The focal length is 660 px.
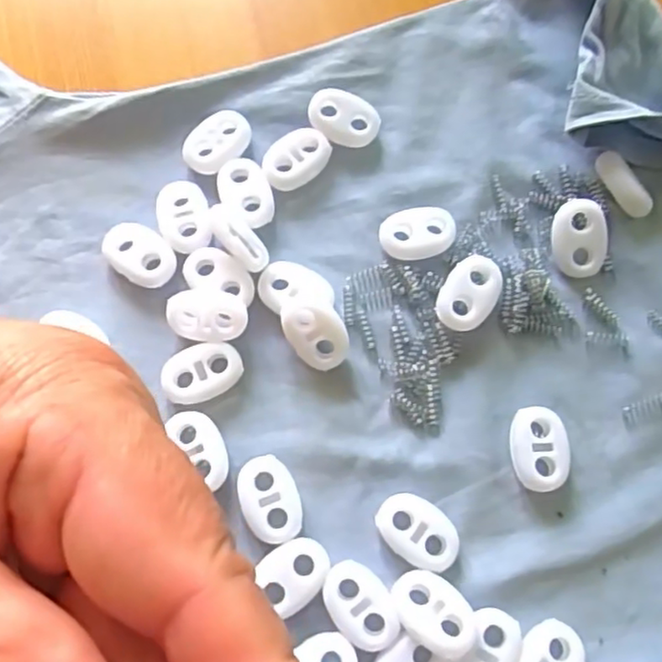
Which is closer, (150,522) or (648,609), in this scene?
(150,522)

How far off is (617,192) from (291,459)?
0.399 feet

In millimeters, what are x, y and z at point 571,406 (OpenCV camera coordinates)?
(68, 21, 187)

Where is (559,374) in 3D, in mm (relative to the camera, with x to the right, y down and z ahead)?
(65, 12, 189)

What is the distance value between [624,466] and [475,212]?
0.276 feet

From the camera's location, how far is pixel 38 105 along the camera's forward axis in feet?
0.67

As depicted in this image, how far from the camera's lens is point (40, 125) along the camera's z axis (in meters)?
0.20

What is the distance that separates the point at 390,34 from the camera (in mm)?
214

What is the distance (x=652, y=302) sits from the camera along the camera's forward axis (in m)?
0.19

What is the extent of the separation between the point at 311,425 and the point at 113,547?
9.4 cm

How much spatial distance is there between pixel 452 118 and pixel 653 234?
2.76 inches

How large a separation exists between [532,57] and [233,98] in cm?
9.7

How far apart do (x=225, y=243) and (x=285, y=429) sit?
0.06 metres

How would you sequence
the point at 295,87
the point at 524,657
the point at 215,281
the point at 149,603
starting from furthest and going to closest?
the point at 295,87 → the point at 215,281 → the point at 524,657 → the point at 149,603

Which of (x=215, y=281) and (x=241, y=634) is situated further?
(x=215, y=281)

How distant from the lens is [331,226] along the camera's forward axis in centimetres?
20.0

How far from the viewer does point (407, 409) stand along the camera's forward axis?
0.18 meters

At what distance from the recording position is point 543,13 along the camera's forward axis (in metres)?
0.22

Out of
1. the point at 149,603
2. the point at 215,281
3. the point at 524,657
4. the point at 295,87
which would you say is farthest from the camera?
the point at 295,87

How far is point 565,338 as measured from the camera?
191mm

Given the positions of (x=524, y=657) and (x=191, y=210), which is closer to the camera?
(x=524, y=657)

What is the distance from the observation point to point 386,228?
0.639 feet

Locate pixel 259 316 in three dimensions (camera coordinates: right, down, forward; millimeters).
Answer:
(-21, -4, 191)
